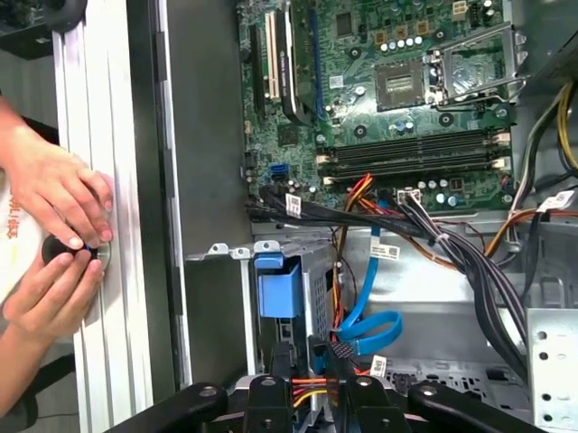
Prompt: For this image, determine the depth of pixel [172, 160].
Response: approx. 9.0 in

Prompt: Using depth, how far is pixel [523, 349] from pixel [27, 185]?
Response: approx. 20.0 in

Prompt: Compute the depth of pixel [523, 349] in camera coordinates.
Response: approx. 8.1 in

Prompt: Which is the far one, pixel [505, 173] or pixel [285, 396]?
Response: pixel [505, 173]

